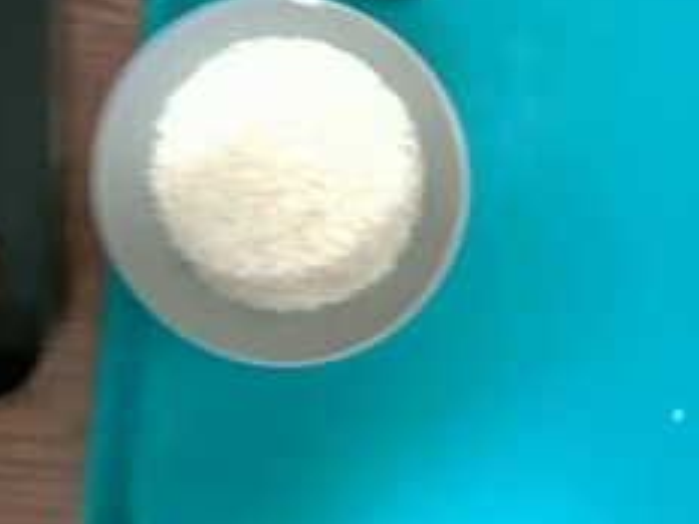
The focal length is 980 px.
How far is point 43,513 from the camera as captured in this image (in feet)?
1.286

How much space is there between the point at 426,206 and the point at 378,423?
90mm

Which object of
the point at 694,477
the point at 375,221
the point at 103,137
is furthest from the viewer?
the point at 694,477

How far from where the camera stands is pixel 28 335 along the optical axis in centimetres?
37.8

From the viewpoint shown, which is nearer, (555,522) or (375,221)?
(375,221)

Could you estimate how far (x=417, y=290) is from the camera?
1.082 ft

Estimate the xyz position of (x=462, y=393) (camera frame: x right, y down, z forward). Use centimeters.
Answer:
(4.4, 5.1, 37.5)

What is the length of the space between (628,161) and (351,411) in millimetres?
140

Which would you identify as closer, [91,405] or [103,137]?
[103,137]

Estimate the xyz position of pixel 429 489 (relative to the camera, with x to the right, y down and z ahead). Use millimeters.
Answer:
(32, 90, 381)

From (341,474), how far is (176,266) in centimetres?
10.6

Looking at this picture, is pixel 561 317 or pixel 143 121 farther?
pixel 561 317

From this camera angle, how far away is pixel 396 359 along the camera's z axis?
0.374 metres

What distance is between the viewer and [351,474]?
381 mm

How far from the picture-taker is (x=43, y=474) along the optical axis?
15.33 inches

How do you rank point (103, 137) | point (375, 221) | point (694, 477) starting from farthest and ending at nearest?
1. point (694, 477)
2. point (375, 221)
3. point (103, 137)

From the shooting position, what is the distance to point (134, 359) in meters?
0.373

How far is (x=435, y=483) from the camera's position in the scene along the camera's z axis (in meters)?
0.381

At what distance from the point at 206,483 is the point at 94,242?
10.3 centimetres

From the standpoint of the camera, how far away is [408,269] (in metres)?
0.343

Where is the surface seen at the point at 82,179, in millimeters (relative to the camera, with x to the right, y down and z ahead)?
(-99, -30, 369)

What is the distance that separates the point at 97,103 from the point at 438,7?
0.128m

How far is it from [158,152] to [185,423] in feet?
0.348
